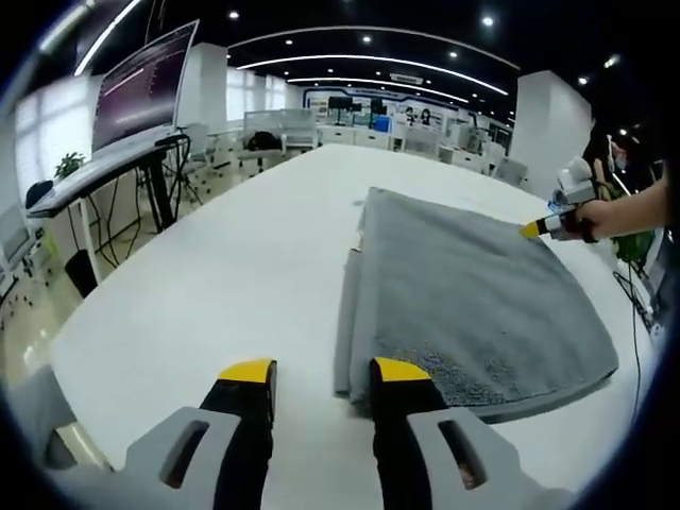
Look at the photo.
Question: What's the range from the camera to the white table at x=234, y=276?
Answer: 18.8 centimeters

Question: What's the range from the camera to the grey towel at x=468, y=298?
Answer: 18.2 centimeters

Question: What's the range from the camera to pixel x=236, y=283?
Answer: 18.2 centimeters

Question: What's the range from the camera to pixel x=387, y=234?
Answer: 26.7 centimeters

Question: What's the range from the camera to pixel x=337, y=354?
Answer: 13.5 centimeters

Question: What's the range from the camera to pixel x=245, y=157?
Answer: 219.1 centimeters

